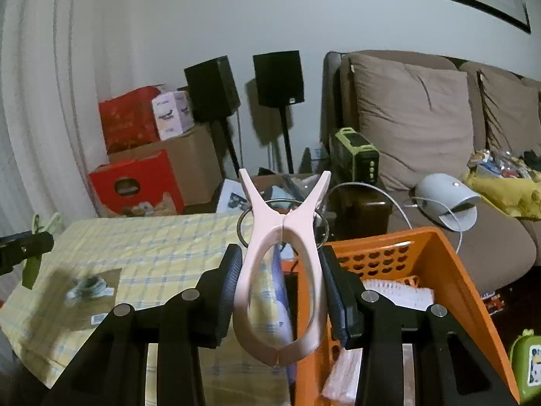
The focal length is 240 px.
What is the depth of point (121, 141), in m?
0.726
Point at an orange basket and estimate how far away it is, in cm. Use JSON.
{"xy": [419, 257], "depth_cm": 35.0}
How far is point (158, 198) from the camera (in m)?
0.732
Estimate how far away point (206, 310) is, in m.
0.073
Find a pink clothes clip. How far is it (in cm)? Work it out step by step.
Pixel: (273, 227)
Edge pixels: (242, 267), (321, 269)
Size in pixels = √((321 - 242)² + (269 - 267)²) = 79 px
Real size ≈ 3.7 cm
Distance from the camera = focal length · real size / size in pixels = 240 · 3.7 / 79 = 11.2 cm
